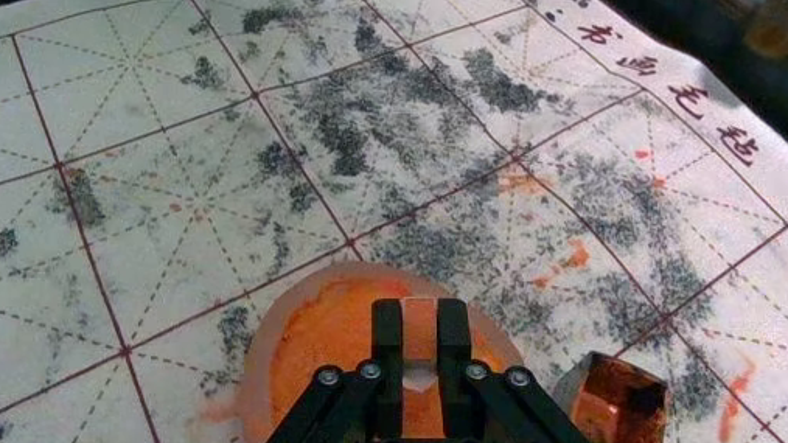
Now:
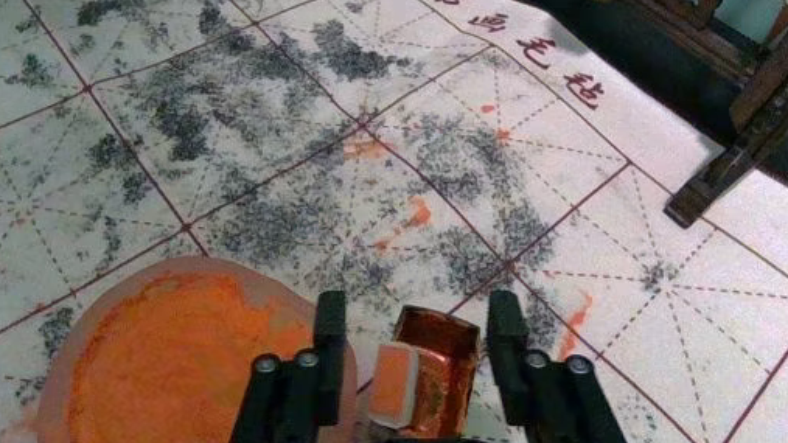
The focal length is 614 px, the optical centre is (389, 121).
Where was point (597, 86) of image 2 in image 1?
[751, 142]
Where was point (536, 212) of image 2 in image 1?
[693, 266]
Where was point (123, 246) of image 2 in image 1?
[291, 254]
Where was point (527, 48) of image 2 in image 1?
[679, 96]
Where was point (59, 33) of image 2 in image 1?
[228, 38]
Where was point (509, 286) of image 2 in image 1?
[667, 340]
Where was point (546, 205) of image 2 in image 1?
[703, 261]
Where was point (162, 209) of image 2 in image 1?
[327, 221]
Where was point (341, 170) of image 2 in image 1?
[496, 201]
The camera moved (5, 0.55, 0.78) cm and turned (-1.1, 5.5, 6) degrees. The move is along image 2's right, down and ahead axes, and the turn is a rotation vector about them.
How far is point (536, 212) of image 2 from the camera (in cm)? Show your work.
Same point in image 1: (693, 266)
Lens distortion: small
Without the rotation = (693, 266) rotated by (1.1, -5.5, -6) degrees = (634, 220)
Shift in x = 634 - 536 = 98 px
Pixels from centre = 634 - 389 = 245 px
Depth = (focal length * move right - pixels from centre * move ahead) / shift = (614 * 5 - 245 * 0.78) / 98 = (3070 - 191.1) / 98 = 2878.9 / 98 = 29.4 cm
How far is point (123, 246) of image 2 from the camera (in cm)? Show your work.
Same point in image 1: (291, 254)
Lens distortion: small
Without the rotation = (291, 254) rotated by (1.1, -5.5, -6) degrees = (244, 257)
Shift in x = 244 - 123 = 121 px
Pixels from centre = 244 - 389 = -145 px
Depth = (focal length * move right - pixels from centre * move ahead) / shift = (614 * 5 - (-145) * 0.78) / 121 = (3070 - (-113.1)) / 121 = 3183.1 / 121 = 26.3 cm
